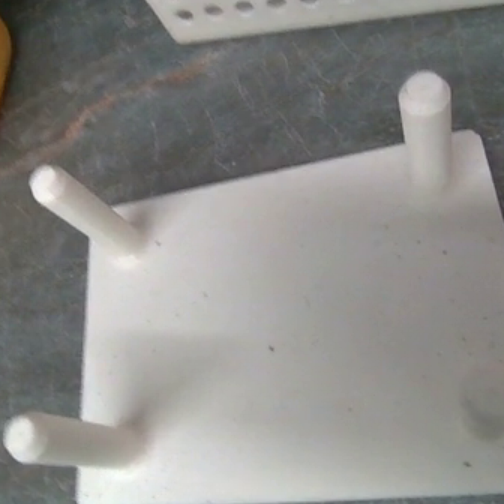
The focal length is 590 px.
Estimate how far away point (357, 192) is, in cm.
21.4
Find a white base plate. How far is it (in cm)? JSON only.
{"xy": [315, 336], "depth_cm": 20.0}
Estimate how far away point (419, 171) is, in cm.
18.7
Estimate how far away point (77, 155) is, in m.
0.289
